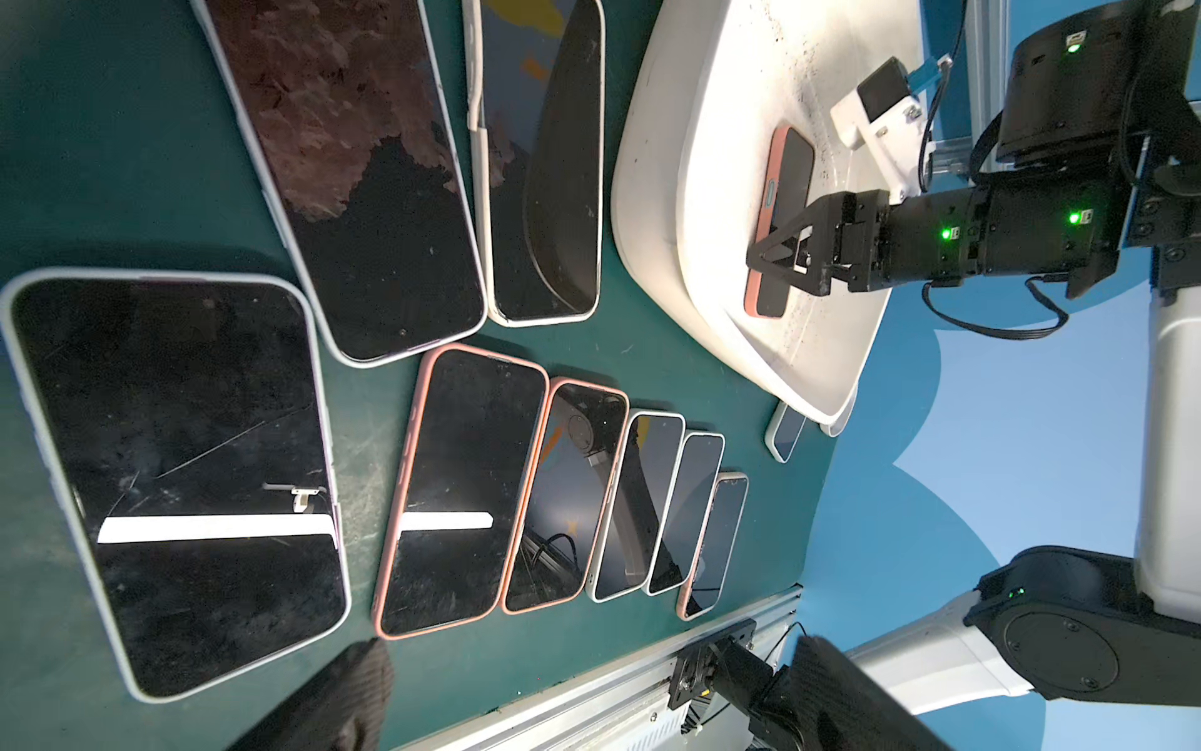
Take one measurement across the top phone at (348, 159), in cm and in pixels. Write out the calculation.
Physical size: about 7.5 cm
Edges: (263, 191), (447, 124)
Apparent size = sqrt((447 - 263)^2 + (191 - 124)^2) = 196 px
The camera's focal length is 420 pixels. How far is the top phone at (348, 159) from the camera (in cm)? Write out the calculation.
Depth = focal length * physical size / apparent size = 420 * 7.5 / 196 = 16.1 cm
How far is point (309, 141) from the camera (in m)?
0.150
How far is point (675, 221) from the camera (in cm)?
20.3
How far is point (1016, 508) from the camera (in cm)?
60.1
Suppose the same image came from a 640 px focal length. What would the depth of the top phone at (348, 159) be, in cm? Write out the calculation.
Depth = focal length * physical size / apparent size = 640 * 7.5 / 196 = 24.5 cm
